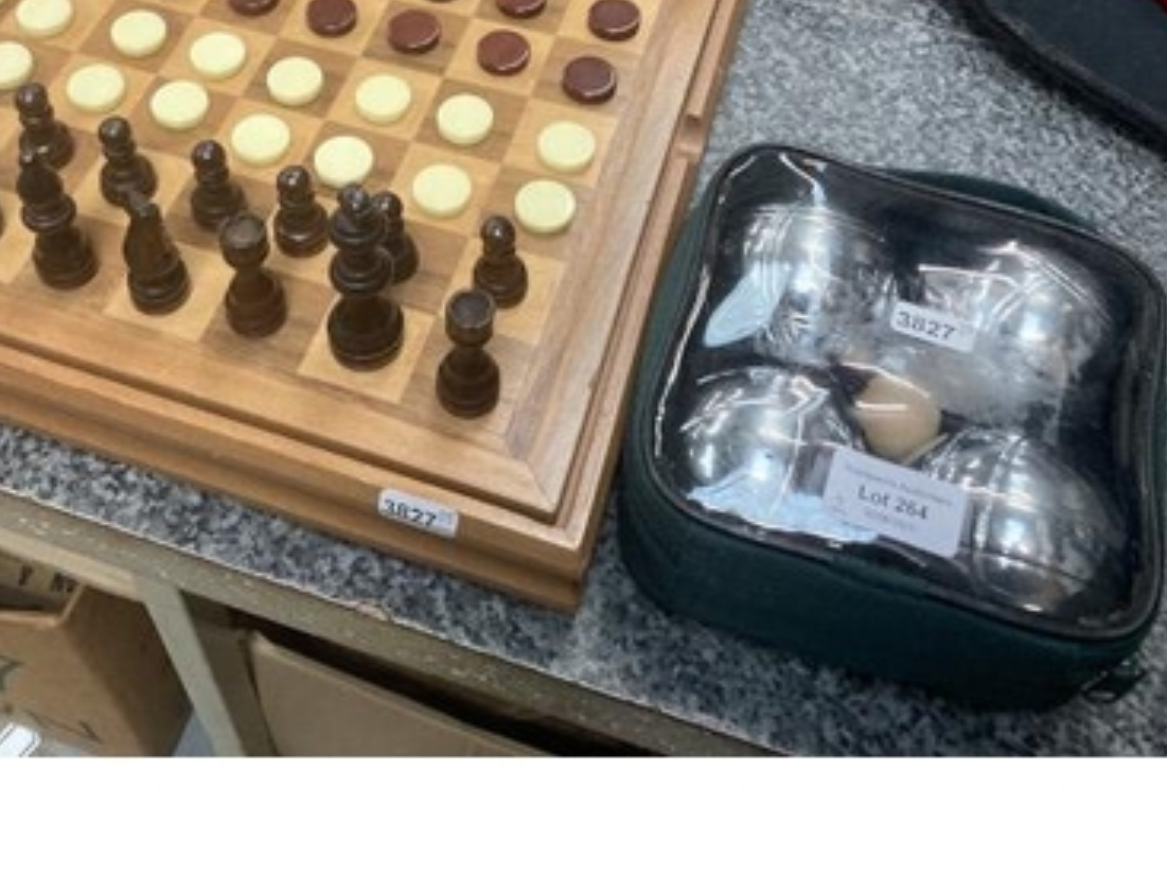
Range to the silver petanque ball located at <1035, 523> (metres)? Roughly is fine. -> 0.60 metres
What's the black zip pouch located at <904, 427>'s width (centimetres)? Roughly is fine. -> 17 centimetres
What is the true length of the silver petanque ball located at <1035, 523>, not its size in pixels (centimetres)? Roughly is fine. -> 7 centimetres
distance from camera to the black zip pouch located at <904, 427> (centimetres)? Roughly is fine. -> 63 centimetres
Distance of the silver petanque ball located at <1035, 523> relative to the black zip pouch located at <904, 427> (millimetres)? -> 51 millimetres
